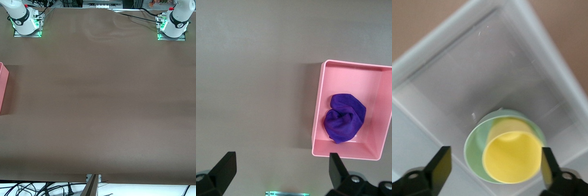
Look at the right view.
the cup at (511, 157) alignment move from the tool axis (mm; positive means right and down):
15, 52
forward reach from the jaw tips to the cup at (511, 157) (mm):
93
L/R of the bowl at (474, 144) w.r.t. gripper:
left
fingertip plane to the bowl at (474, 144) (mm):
104
